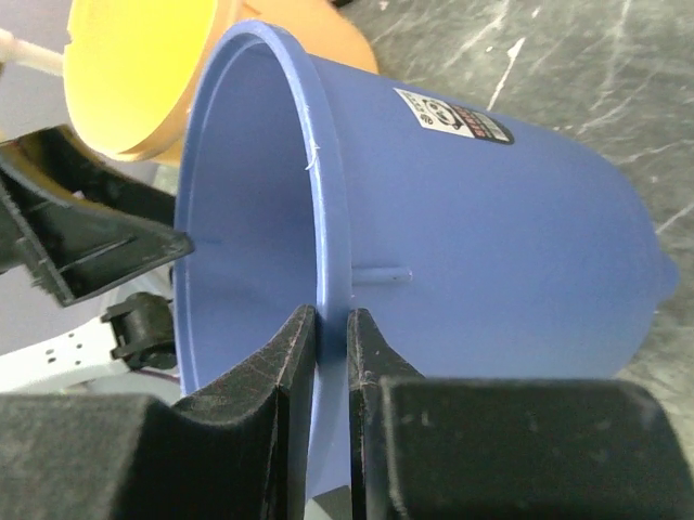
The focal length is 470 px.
In this image, the depth of the spot at pixel (118, 138) is roughly 42 cm.
In this image, the depth of the spot at pixel (667, 165) is roughly 37 cm.
In this image, the depth of the spot at pixel (667, 27) is roughly 38 cm.
